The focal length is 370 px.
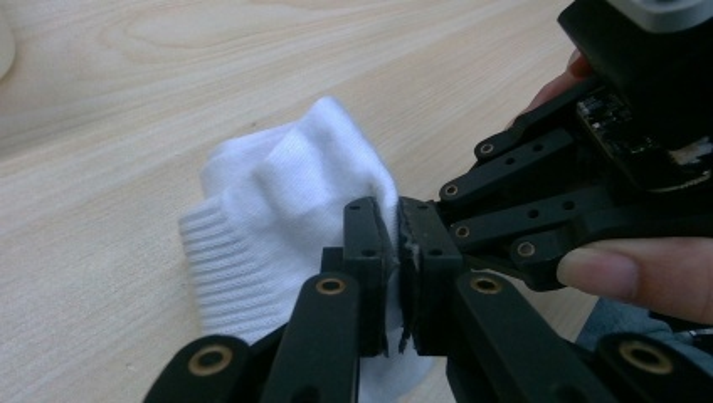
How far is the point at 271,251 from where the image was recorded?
3.92 inches

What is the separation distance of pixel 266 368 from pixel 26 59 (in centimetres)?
17.3

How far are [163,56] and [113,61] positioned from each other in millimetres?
21

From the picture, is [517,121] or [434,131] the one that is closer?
[517,121]

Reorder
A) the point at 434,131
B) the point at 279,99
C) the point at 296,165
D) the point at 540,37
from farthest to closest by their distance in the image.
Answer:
1. the point at 540,37
2. the point at 434,131
3. the point at 279,99
4. the point at 296,165

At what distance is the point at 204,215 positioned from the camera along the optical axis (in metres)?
0.103

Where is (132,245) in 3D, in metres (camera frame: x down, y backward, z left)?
(0.017, -0.137, 0.085)

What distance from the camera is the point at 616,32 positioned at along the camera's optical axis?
0.086m

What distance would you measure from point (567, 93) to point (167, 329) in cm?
16.5

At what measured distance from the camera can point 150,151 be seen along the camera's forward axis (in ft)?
0.505

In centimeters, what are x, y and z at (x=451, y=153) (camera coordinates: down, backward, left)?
(-2.9, -22.0, -5.7)

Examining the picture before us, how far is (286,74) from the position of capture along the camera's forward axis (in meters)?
0.197

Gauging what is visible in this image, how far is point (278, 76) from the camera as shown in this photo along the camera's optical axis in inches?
7.66

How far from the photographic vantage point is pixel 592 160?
0.120 m

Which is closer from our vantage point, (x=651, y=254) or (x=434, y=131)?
(x=651, y=254)

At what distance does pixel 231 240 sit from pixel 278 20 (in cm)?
16.1

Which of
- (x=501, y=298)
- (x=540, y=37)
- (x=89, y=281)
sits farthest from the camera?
(x=540, y=37)

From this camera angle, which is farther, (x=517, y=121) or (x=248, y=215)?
(x=517, y=121)

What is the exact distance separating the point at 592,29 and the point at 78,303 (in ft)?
0.578

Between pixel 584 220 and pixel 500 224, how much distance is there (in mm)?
24

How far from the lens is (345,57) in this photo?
21.9 centimetres

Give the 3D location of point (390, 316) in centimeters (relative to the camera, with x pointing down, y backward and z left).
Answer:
(2.8, -8.9, -0.8)

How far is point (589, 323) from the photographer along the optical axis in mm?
247
